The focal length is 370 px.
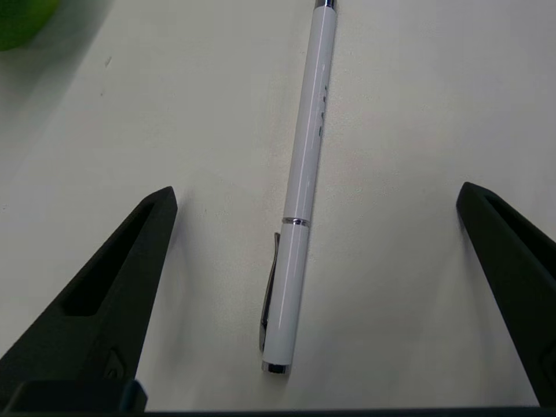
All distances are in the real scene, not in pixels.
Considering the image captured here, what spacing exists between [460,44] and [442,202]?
62mm

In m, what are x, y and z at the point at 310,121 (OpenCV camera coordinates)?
(0.012, -0.031, 0.135)

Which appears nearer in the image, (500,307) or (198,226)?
(500,307)

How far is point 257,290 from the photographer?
0.126 metres

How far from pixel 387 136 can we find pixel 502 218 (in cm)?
5.1

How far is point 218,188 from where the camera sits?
0.445ft

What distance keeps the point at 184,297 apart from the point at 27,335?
61 mm

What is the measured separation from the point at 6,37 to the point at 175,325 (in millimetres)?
117

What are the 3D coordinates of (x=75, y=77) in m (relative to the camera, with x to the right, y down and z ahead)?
(-0.081, -0.052, 0.152)

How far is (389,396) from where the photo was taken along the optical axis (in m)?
0.114

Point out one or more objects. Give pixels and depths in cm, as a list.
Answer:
- pen (299, 190): 12.9 cm

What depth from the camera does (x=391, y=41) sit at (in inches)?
5.58

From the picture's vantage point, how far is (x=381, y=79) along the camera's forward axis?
0.455 ft

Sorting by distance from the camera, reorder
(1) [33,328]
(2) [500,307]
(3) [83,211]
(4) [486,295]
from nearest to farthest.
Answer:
1. (1) [33,328]
2. (2) [500,307]
3. (4) [486,295]
4. (3) [83,211]

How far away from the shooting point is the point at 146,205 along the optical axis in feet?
0.350

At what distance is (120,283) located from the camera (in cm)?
8.1

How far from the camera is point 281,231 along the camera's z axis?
12.8cm

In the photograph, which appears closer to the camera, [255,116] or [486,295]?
[486,295]
